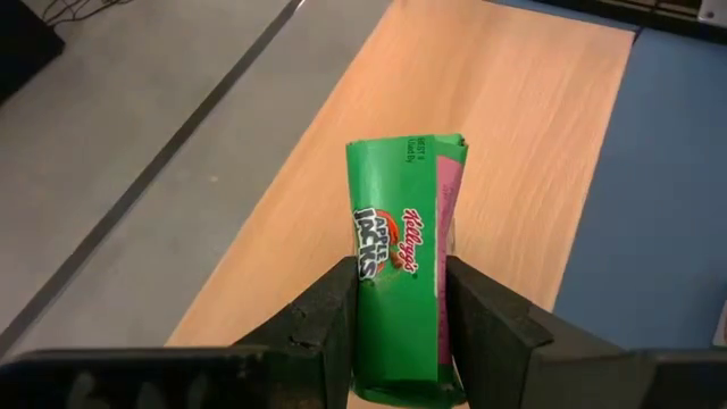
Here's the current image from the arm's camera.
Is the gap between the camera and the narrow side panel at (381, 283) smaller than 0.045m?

No.

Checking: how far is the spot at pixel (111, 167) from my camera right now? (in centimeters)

It's 142.2cm away.

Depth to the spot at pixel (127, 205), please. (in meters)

Depth: 1.351m.

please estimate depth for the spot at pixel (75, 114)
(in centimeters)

About 157.0cm.

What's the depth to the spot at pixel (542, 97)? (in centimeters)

Somewhere near 25.4cm.

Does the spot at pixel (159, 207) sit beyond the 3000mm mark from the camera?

No.

